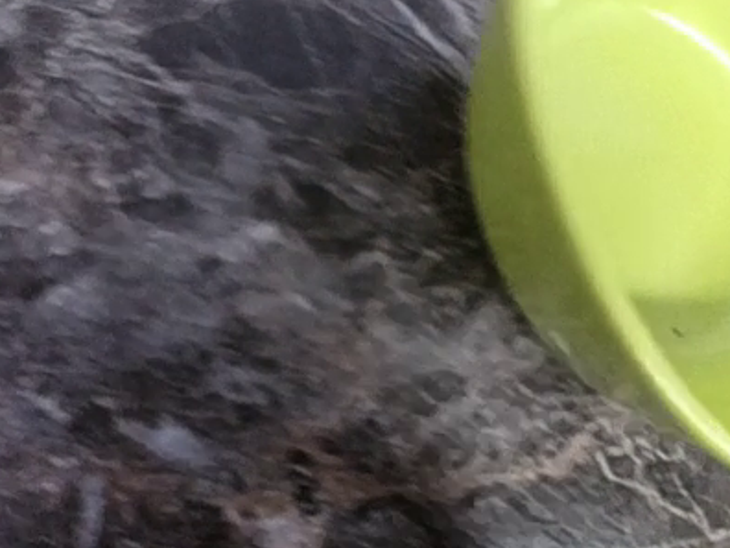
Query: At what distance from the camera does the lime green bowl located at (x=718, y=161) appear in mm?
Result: 119
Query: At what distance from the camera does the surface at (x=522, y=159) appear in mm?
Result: 66
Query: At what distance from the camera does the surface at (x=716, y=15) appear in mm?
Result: 115
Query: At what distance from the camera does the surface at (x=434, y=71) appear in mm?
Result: 118
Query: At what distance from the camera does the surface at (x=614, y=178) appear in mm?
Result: 112
